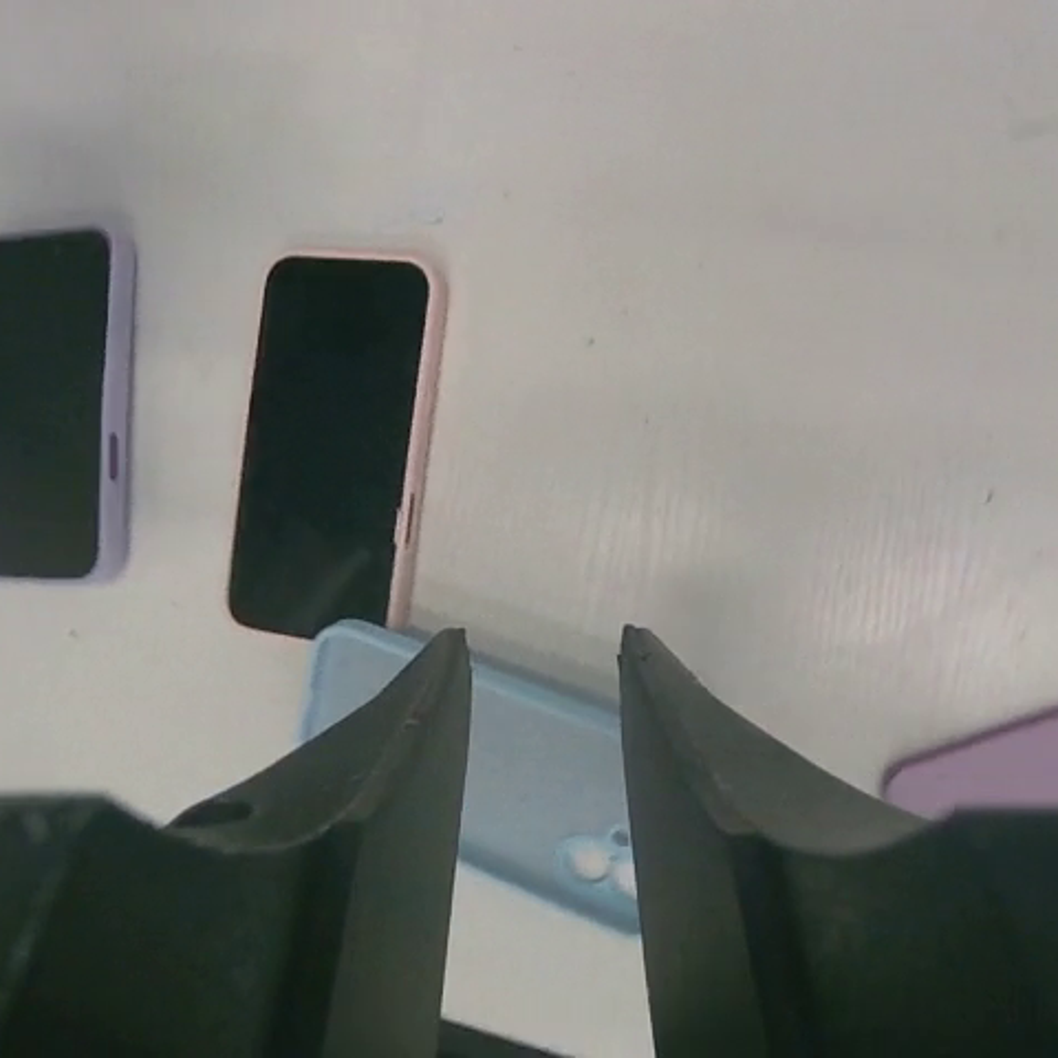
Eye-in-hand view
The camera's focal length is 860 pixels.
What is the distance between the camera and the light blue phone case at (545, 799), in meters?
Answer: 0.316 m
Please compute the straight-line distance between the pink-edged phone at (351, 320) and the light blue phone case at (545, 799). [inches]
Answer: 7.6 in
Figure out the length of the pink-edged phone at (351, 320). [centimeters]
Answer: 14.6 cm
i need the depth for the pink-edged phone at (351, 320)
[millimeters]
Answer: 325 mm
